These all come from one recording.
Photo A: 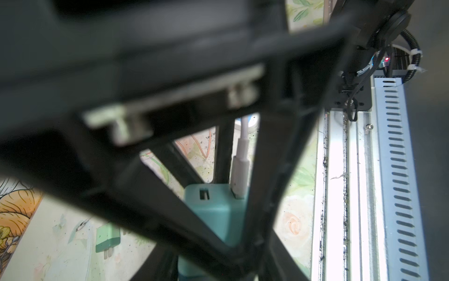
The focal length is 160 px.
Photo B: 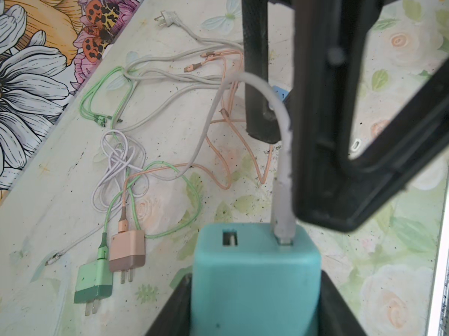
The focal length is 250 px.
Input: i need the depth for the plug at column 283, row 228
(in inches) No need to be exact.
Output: 3
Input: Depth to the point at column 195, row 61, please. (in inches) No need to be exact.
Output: 20
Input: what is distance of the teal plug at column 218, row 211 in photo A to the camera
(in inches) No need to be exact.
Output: 3
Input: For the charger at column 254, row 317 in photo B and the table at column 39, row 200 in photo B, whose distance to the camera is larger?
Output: table
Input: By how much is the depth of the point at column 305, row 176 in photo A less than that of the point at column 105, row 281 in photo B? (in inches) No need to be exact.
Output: 4
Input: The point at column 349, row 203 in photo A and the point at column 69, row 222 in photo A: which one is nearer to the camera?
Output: point at column 349, row 203 in photo A
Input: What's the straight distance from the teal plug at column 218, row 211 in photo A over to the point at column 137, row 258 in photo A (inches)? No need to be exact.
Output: 14
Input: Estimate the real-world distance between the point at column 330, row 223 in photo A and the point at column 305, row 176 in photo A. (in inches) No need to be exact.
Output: 3
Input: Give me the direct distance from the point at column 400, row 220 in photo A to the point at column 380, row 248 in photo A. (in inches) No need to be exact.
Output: 2
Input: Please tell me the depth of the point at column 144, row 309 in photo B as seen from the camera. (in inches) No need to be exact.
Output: 14
